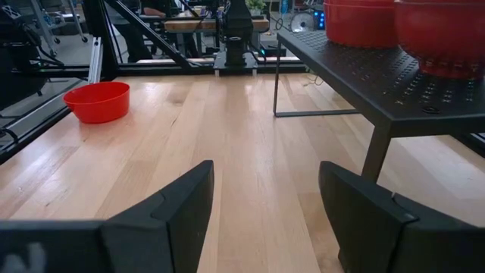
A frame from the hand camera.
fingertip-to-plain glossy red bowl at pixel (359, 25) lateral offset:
Right: 0.133m.
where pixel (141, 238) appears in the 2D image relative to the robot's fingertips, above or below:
Below.
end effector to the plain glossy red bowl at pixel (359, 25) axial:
0.230m.
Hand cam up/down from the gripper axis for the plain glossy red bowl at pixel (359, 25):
Up.
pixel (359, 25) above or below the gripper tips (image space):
Above.
